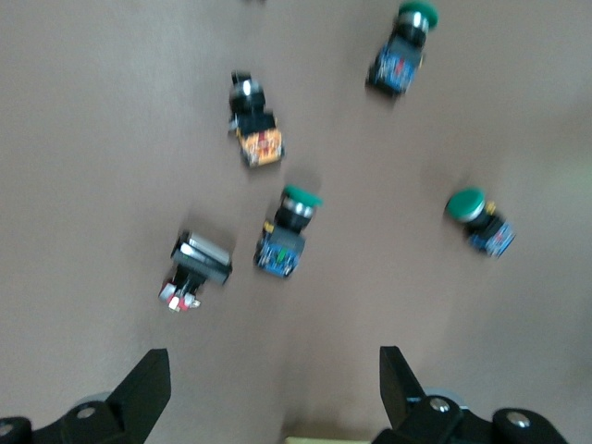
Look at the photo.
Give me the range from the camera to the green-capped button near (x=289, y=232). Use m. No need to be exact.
0.32 meters
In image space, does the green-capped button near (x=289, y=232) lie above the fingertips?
yes
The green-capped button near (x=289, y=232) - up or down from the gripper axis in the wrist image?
up
